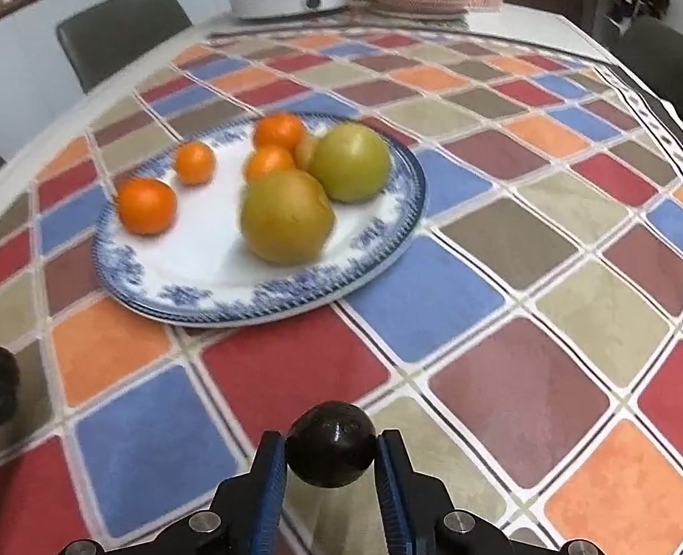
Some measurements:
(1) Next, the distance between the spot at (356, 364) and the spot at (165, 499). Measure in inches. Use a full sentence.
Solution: The direct distance between the spot at (356, 364) and the spot at (165, 499) works out to 4.0 in.
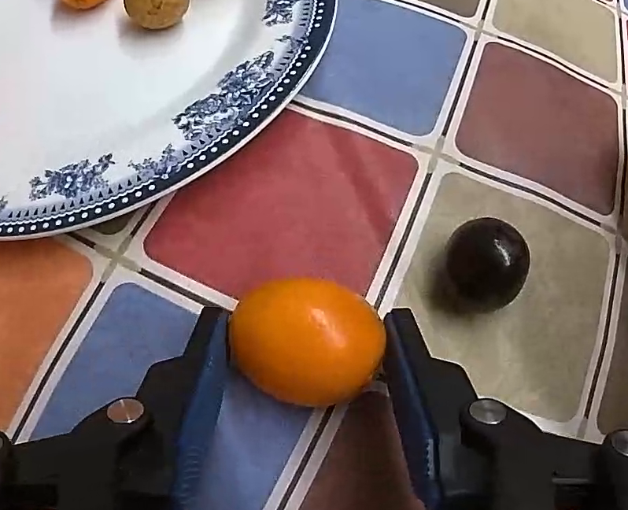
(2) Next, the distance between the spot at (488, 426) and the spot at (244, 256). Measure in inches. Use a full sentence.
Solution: The direct distance between the spot at (488, 426) and the spot at (244, 256) works out to 3.4 in.
